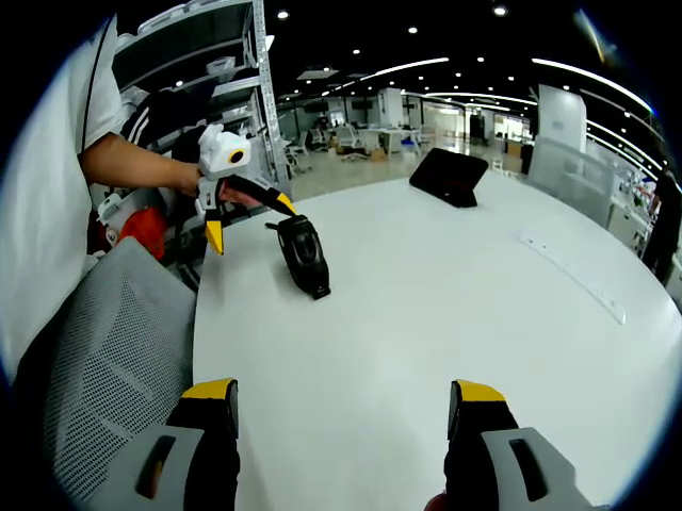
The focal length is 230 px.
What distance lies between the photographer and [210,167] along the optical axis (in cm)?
25.9

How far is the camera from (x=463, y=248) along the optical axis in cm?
34.4

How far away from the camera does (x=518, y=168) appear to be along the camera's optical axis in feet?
11.671

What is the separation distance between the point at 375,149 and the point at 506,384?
4.443 meters

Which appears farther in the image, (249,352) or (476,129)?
(476,129)

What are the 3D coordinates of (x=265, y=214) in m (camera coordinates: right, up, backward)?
(-0.197, 0.141, -0.534)

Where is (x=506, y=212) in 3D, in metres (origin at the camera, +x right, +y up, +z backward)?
(0.418, 0.149, -0.456)

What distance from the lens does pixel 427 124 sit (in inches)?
173.39

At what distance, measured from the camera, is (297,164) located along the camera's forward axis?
361.3cm

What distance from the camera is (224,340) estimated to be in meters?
0.237

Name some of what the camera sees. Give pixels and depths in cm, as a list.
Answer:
- tape measure (304,257): 26.5 cm

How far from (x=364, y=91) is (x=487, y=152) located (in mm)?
3348

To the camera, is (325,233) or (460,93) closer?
(325,233)

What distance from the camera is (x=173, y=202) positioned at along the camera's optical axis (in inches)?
36.14

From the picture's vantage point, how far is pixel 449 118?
4.259 meters

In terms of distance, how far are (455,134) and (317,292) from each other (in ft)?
19.831

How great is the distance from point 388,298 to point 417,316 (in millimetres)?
44
